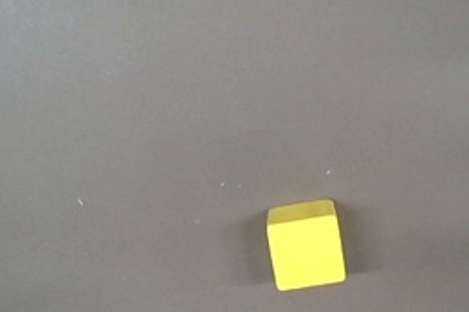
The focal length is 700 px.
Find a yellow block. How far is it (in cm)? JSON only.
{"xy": [305, 247], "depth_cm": 48.3}
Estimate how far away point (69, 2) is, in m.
0.508
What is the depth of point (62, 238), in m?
0.542
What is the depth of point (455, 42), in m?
0.500
